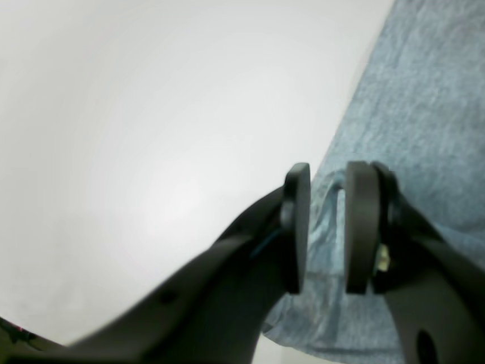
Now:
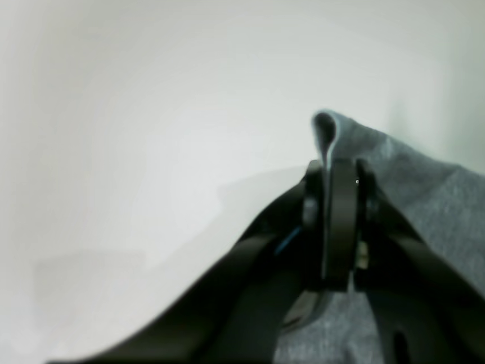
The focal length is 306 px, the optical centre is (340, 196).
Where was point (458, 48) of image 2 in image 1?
out of view
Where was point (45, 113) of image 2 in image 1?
out of view
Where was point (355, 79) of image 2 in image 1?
out of view
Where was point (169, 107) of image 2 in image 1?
out of view
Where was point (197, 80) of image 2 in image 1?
out of view
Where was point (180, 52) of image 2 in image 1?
out of view
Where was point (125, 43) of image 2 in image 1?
out of view
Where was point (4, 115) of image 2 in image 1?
out of view
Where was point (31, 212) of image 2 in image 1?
out of view
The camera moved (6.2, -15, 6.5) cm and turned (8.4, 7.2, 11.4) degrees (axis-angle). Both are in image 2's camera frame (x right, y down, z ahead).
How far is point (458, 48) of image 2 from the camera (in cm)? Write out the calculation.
Same point in image 1: out of view, so can't triangulate
Depth by eye: about 21.2 cm
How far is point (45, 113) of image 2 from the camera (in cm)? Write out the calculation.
Same point in image 1: out of view, so can't triangulate
Depth by eye: about 17.3 cm
